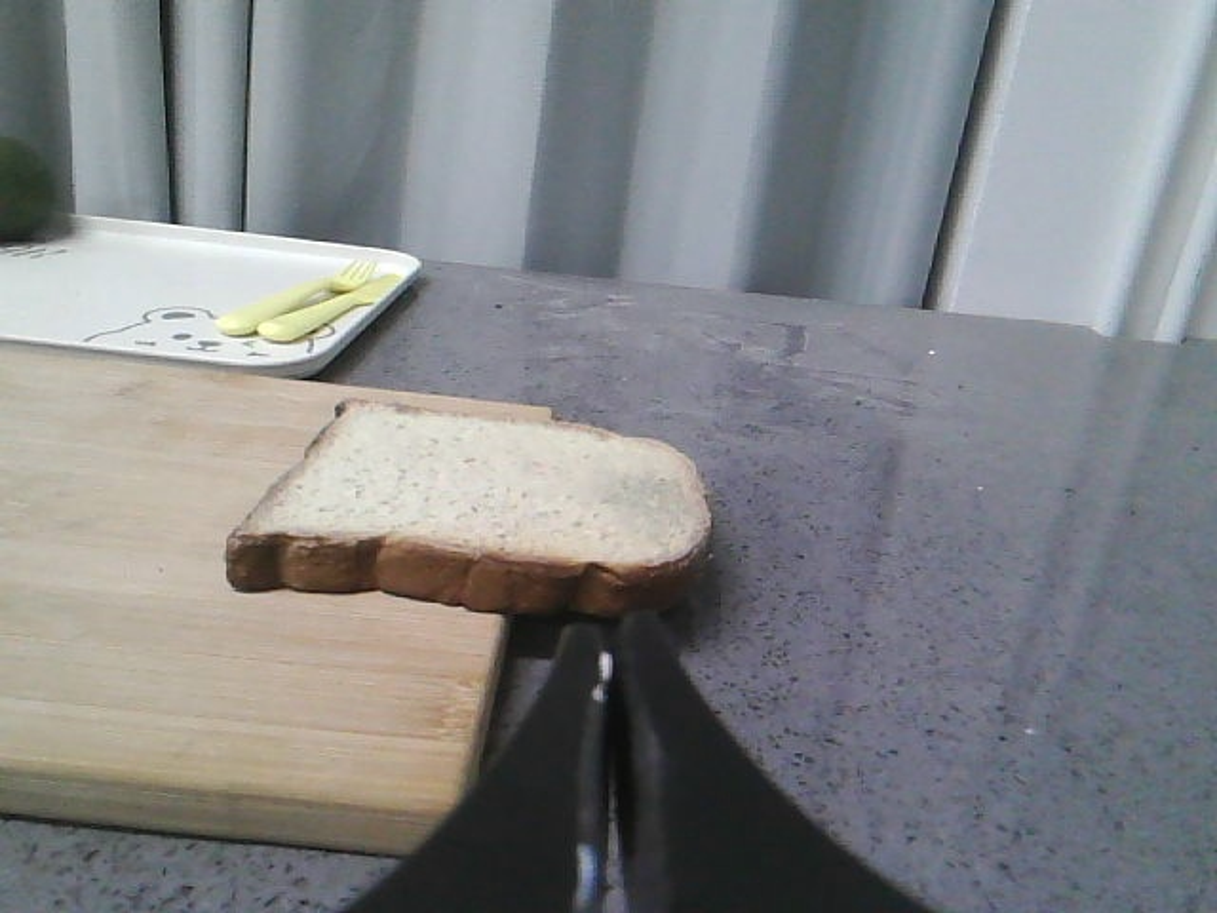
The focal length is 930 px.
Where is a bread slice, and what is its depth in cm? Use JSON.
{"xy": [483, 514], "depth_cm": 28.7}
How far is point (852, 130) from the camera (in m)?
0.73
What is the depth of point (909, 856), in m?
0.22
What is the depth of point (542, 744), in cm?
8.4
